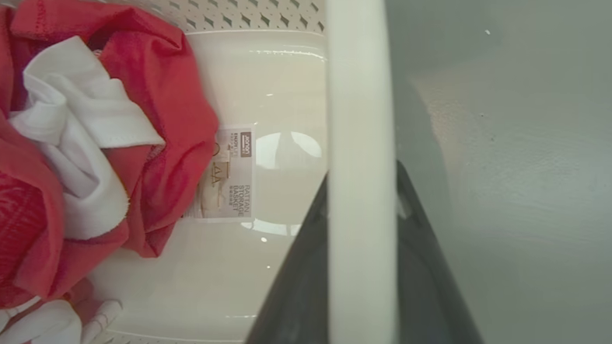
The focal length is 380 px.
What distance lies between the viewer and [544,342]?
0.591 ft

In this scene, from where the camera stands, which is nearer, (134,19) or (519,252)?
(519,252)

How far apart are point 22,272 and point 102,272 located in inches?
3.04

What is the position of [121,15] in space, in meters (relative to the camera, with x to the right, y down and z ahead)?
(-0.100, -0.087, 0.229)

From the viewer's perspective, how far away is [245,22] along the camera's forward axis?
236mm

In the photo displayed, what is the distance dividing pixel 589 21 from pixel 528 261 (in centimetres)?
12.9

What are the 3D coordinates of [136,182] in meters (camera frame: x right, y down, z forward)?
(-0.086, 0.005, 0.219)

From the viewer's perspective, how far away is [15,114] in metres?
0.194

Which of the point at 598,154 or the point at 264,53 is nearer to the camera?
the point at 598,154

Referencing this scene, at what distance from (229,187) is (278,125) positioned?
48 millimetres

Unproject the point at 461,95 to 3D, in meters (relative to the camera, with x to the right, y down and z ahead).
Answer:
(0.084, -0.042, 0.198)

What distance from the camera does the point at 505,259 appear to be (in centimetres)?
18.7

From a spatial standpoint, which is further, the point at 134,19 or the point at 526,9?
the point at 134,19

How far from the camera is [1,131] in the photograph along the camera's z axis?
0.183 metres

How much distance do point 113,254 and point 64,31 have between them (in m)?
0.130

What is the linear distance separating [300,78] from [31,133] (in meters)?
0.132

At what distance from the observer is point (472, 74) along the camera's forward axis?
7.69 inches

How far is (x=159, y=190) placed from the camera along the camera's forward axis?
23.2cm

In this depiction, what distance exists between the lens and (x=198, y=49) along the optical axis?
0.829 ft

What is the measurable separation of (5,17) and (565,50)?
0.957ft

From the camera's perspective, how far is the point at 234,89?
0.820 ft
